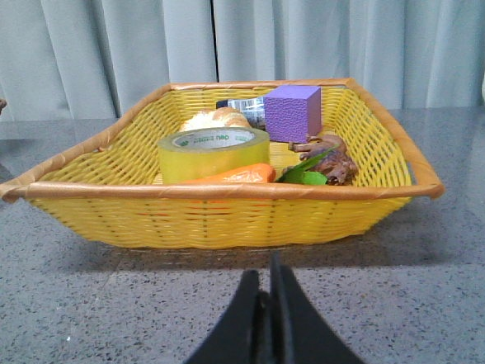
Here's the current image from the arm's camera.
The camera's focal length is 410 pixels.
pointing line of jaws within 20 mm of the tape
No.
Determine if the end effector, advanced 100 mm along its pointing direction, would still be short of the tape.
Yes.
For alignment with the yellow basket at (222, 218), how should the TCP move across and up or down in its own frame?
31 mm left, then 47 mm down.
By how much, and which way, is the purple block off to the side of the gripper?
33 mm right.
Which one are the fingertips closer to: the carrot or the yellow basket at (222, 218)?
The yellow basket.
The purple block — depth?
512 mm.
